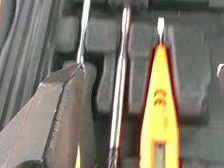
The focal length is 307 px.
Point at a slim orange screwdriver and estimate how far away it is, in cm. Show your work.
Location: (157, 129)
Endpoints: (140, 141), (179, 141)
Size in pixels = 179 - 140 = 39 px
Actual size: about 1.7 cm
Depth = focal length * actual size / size in pixels = 307 * 1.7 / 39 = 13.4 cm
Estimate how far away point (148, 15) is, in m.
0.175
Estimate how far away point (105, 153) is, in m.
0.136
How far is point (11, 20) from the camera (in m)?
0.163
